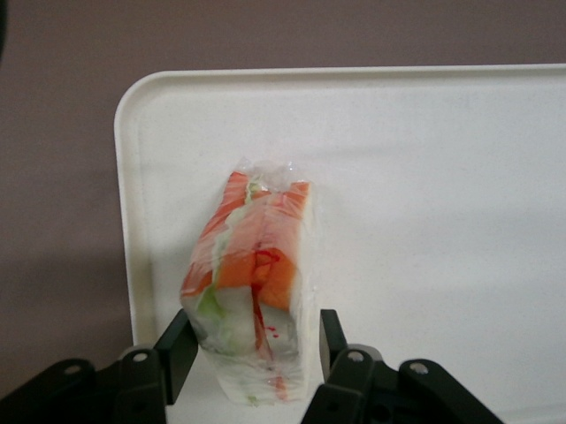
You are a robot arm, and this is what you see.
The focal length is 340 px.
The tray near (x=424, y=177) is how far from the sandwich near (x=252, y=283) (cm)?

Straight line: 17.0cm.

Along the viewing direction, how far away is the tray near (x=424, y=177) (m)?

Close to 0.237m.

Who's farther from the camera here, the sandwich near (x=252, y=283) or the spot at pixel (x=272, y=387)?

The spot at pixel (x=272, y=387) is more distant.

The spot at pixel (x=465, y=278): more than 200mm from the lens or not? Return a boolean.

true

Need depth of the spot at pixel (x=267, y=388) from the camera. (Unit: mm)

166mm or so.

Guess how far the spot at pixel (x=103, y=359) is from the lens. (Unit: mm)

218mm.

